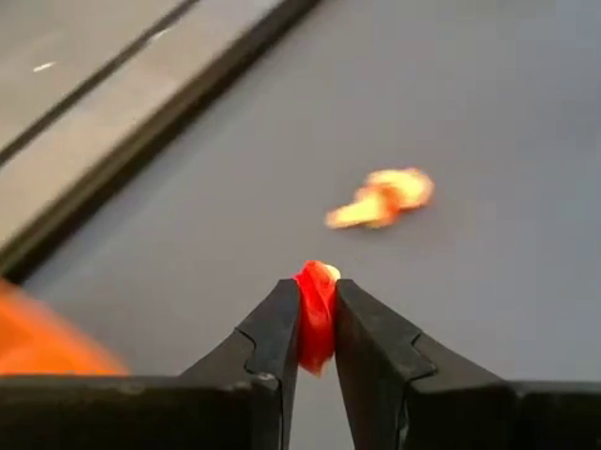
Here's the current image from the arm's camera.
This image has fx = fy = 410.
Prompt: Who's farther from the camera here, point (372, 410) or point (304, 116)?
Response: point (304, 116)

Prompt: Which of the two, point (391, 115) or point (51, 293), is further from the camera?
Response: point (391, 115)

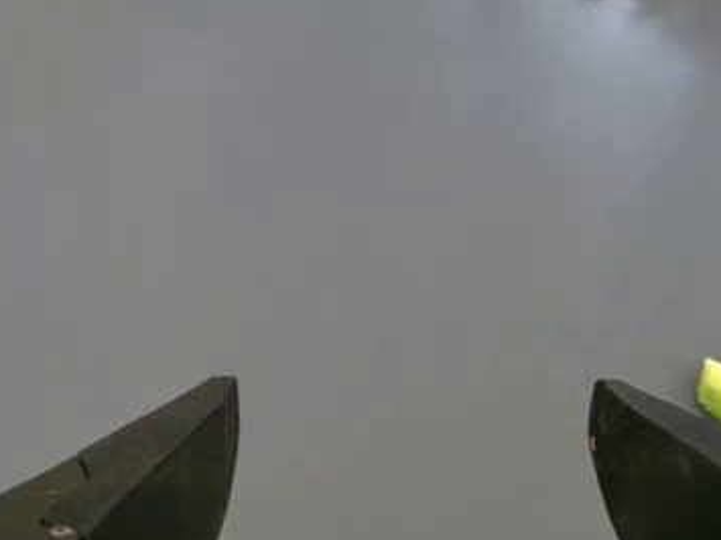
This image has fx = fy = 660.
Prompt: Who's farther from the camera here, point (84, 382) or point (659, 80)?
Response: point (659, 80)

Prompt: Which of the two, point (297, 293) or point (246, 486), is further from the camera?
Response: point (297, 293)

